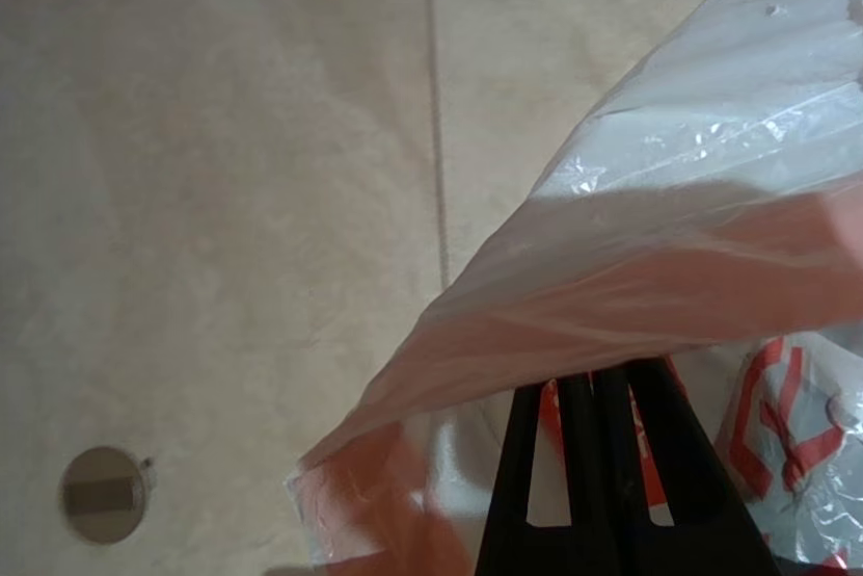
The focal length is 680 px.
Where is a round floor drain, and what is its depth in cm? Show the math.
Pixel: (105, 488)
Opposite edges: (103, 447), (103, 544)
Apparent size = 544 - 447 = 97 px
True size ≈ 6.4 cm
Depth = focal length * true size / apparent size = 680 * 6.4 / 97 = 44.9 cm
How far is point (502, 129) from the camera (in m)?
0.39
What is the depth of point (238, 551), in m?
0.43
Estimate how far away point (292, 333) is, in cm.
42.1
